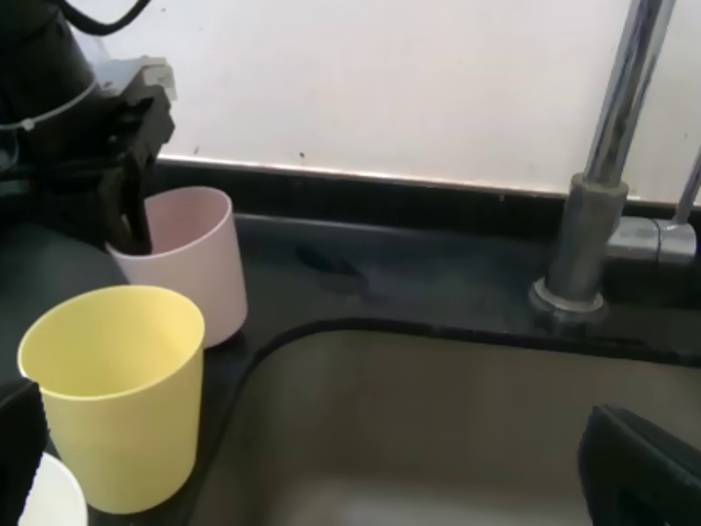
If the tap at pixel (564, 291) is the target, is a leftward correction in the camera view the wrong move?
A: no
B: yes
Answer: B
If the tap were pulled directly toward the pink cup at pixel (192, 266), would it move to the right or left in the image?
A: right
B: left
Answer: B
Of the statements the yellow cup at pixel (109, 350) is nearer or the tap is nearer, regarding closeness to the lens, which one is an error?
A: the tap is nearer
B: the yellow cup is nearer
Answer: A
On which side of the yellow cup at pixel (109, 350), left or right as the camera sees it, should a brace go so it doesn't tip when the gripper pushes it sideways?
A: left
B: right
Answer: A
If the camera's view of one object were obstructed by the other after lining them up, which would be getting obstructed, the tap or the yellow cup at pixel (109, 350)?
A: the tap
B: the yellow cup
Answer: A
